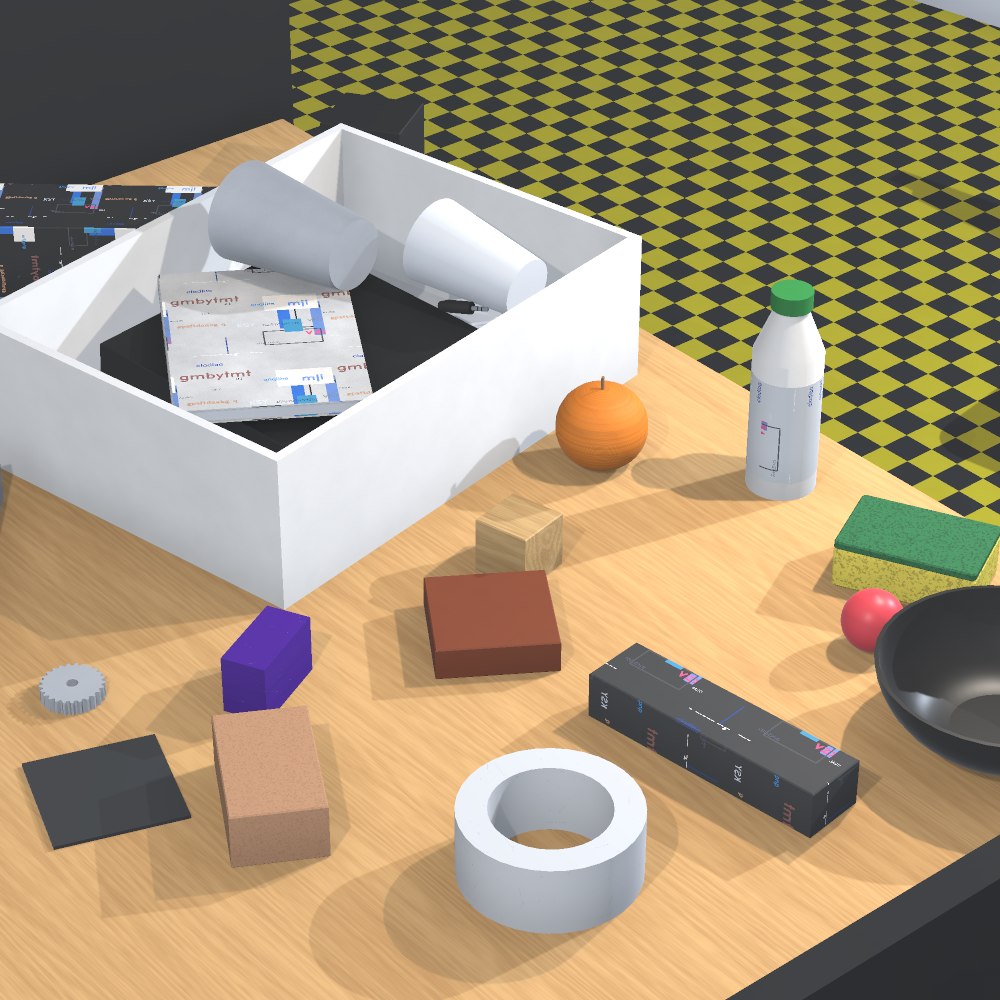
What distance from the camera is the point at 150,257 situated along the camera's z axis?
7.266 ft

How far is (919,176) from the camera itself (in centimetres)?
452.9

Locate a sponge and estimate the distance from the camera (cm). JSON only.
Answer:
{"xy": [912, 550], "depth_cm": 199.6}

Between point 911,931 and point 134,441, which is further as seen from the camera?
point 134,441

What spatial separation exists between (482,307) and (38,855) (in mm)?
590

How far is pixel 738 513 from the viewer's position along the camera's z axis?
6.889ft

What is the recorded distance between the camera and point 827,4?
199.40 inches

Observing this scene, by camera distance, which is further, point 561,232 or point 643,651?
point 561,232

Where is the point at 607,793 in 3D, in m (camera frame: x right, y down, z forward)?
(0.064, 0.176, 1.765)

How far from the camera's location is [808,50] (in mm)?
4909

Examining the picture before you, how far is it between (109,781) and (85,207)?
25.50 inches

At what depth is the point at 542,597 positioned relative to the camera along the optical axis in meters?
1.972

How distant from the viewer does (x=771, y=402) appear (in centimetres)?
207.1

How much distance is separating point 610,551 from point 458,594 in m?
0.138

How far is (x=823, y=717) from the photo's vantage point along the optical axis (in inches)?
74.89

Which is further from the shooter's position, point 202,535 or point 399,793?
point 202,535

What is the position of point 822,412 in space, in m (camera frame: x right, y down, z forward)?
(0.433, -0.118, 3.954)

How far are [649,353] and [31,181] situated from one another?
567mm
